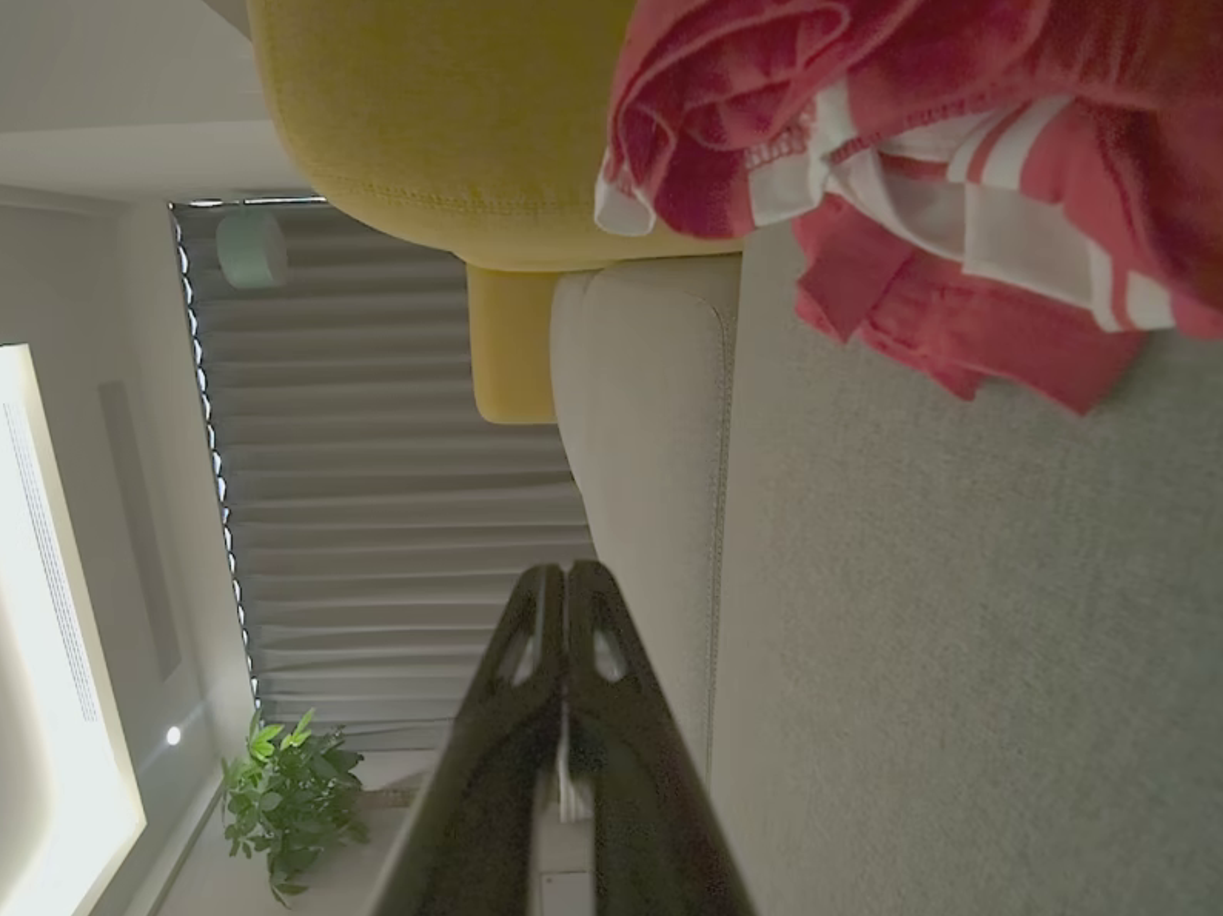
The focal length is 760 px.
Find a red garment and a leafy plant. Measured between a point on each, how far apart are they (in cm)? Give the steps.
Red garment: at (957, 143), depth ≈ 15.7 cm
Leafy plant: at (290, 802), depth ≈ 360.6 cm
Offset in the image plane ≈ 195.0 cm
Depth offset = 360.6 - 15.7 = 344.9 cm
Total distance = √(offset in the image plane² + depth offset²) = √(195.0² + 344.9²) = 396.2 cm
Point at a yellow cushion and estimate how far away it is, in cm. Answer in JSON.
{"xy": [435, 63], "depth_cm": 47.4}
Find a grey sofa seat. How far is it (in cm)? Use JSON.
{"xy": [1112, 681], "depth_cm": 15.0}
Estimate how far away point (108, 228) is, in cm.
349.7
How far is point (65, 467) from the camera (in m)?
3.192
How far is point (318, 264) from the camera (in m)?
3.680
